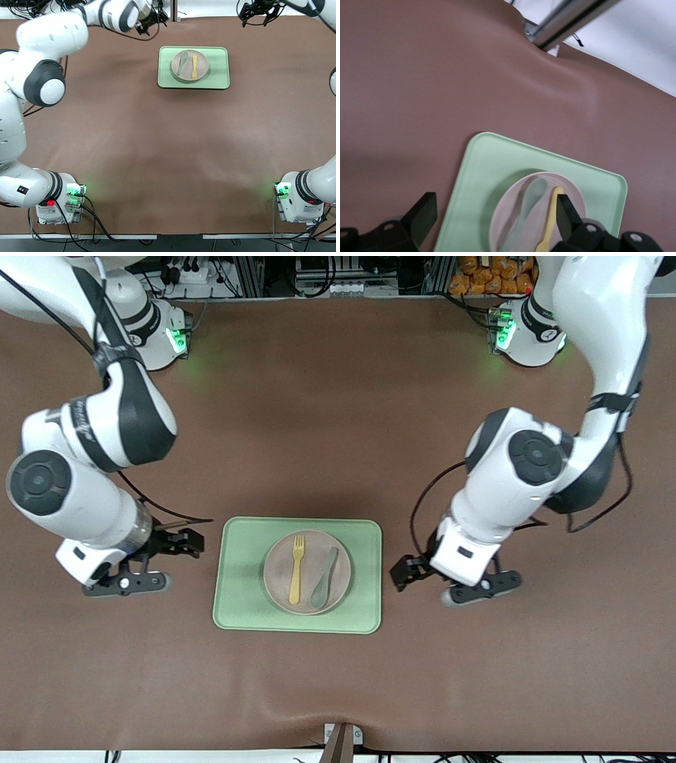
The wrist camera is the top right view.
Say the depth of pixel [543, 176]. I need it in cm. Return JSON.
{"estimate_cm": 37.2}
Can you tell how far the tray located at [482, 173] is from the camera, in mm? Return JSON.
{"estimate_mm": 350}
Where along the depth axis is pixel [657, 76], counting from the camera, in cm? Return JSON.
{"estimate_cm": 52.2}
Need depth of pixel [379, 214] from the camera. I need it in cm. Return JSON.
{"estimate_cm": 29.8}
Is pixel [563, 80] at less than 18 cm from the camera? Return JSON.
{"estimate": false}
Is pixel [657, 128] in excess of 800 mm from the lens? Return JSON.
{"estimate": false}
